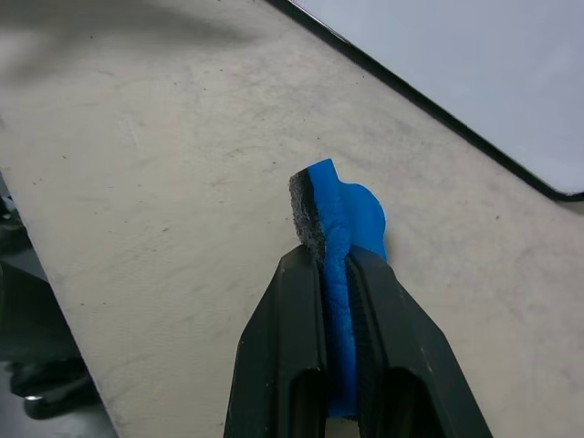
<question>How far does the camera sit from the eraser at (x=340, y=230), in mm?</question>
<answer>about 91mm</answer>
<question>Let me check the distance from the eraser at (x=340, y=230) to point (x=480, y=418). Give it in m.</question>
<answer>about 0.048m</answer>
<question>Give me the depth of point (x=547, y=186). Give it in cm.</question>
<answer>about 16.3cm</answer>
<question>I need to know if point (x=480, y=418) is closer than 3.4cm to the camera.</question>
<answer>nope</answer>
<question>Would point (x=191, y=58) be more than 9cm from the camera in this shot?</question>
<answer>yep</answer>
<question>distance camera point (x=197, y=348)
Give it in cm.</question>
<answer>about 10.4cm</answer>
